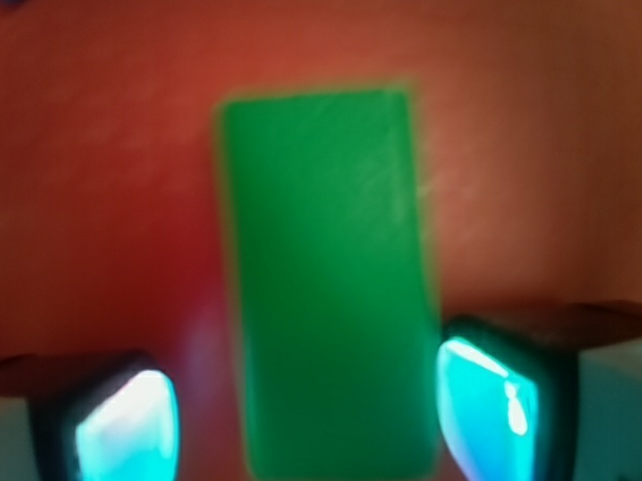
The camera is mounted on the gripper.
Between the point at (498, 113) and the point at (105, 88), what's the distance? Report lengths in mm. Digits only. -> 81
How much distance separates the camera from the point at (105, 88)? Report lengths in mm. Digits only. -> 67
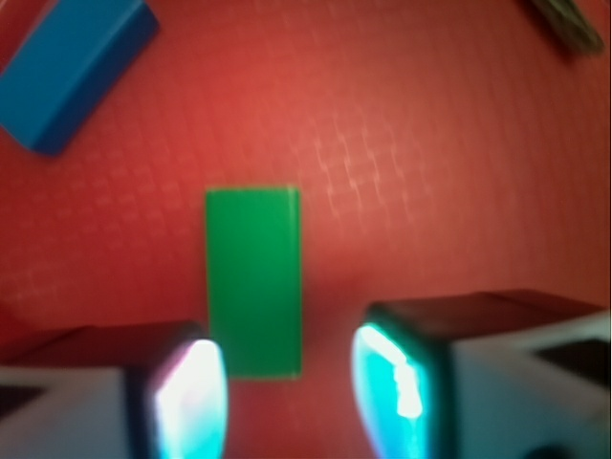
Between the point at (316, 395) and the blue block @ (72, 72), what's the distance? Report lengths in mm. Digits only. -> 142
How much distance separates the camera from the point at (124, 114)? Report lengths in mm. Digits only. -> 111
